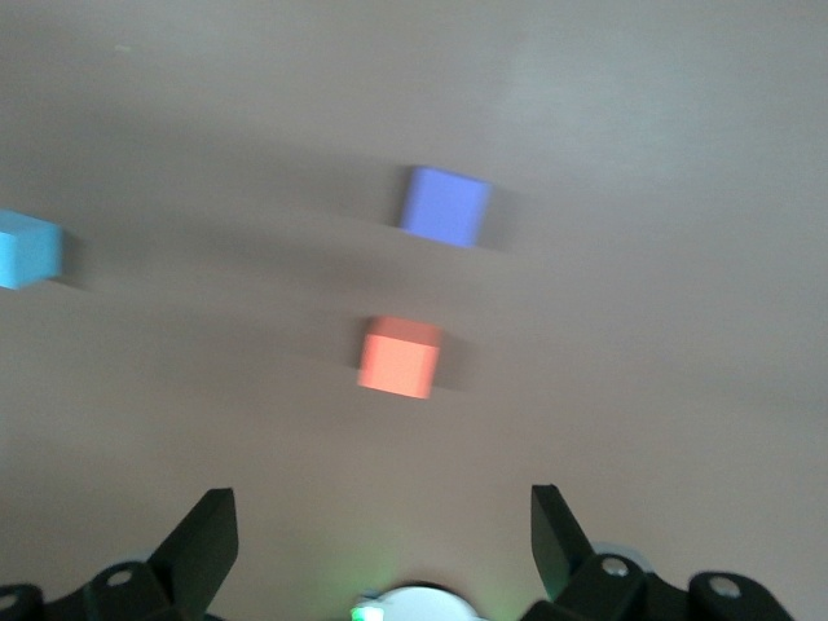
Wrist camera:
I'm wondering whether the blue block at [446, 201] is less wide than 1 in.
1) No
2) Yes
1)
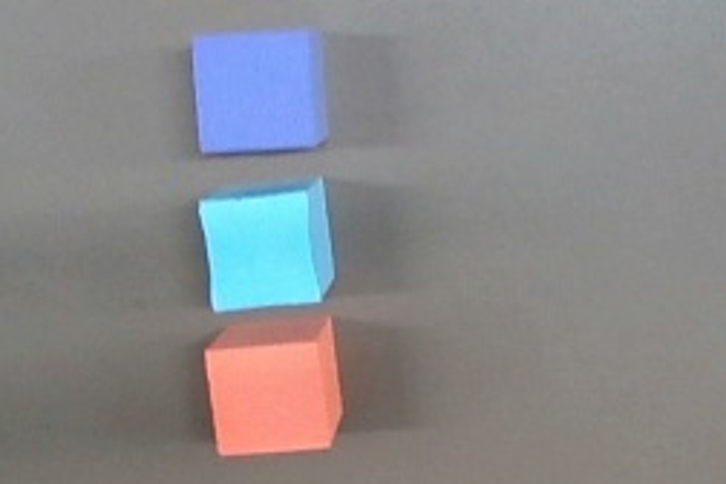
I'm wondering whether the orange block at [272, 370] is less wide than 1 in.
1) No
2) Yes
1)
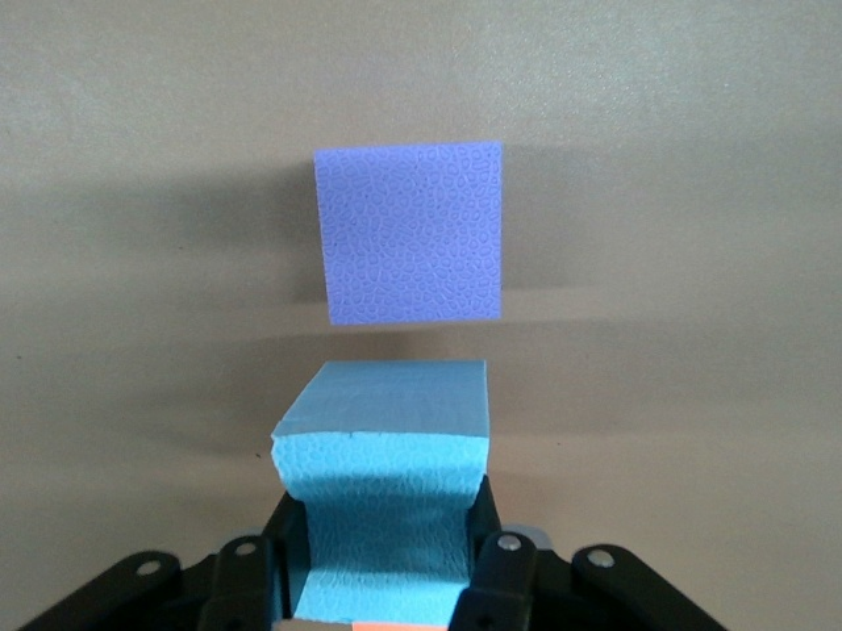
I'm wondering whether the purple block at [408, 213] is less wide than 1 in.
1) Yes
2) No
2)
